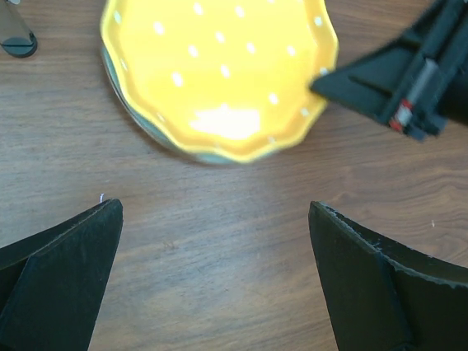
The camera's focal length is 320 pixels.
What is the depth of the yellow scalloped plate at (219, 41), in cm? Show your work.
Actual size ≈ 18.4 cm
Edges: (110, 58), (335, 58)
Apparent size = 335 - 110 = 225 px
Depth = focal length × actual size / apparent size = 320 × 18.4 / 225 = 26.2 cm
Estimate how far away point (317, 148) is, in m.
0.324
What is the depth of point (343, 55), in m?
0.343
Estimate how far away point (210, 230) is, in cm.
28.2
